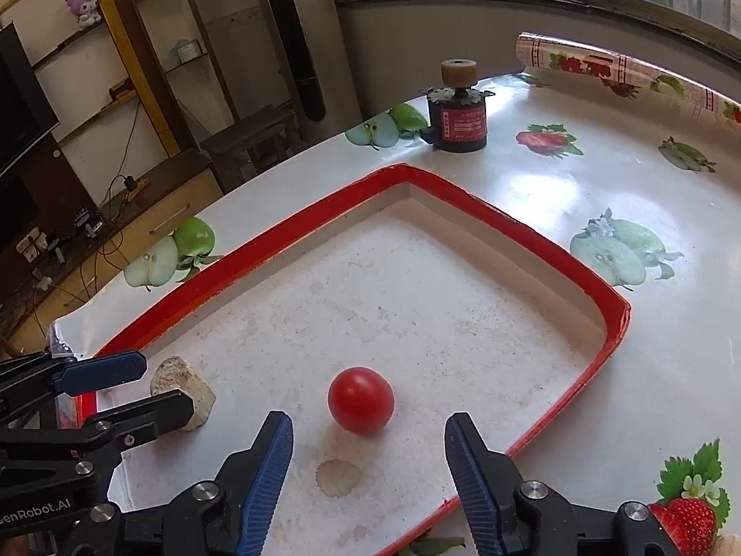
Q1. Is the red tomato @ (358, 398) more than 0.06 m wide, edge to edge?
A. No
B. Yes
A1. A.

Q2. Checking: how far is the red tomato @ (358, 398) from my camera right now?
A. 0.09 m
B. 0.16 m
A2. B.

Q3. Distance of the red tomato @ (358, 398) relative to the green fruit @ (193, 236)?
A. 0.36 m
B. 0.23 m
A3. B.

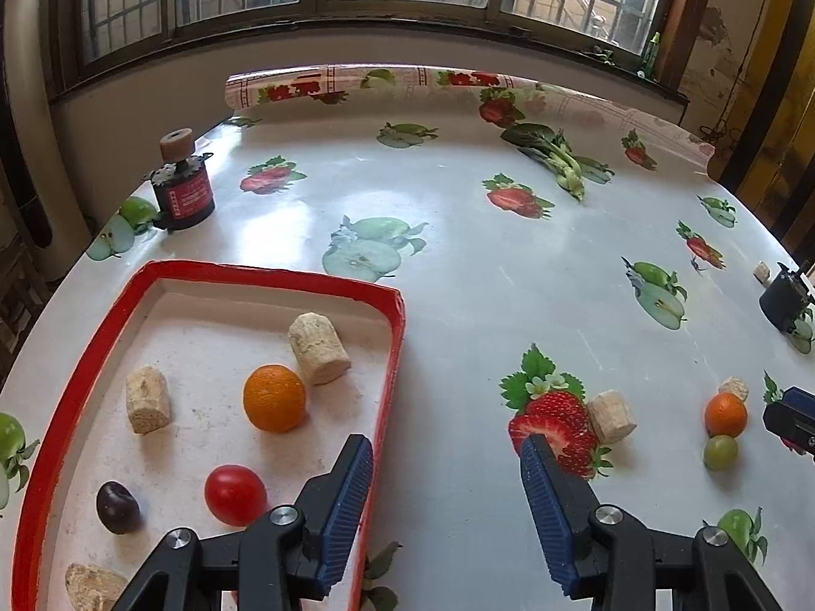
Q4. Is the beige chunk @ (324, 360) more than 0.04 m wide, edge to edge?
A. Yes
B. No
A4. B.

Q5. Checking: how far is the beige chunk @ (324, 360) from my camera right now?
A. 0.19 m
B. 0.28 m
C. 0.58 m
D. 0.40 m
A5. A.

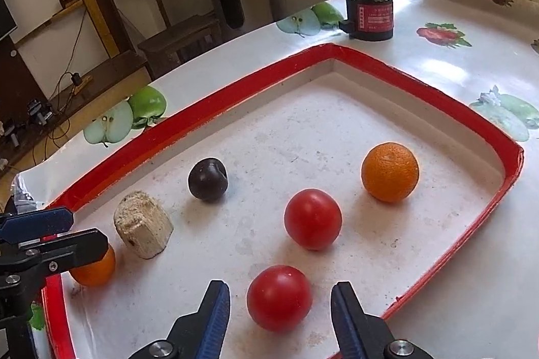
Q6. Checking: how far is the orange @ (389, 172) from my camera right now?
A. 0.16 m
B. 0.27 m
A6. A.

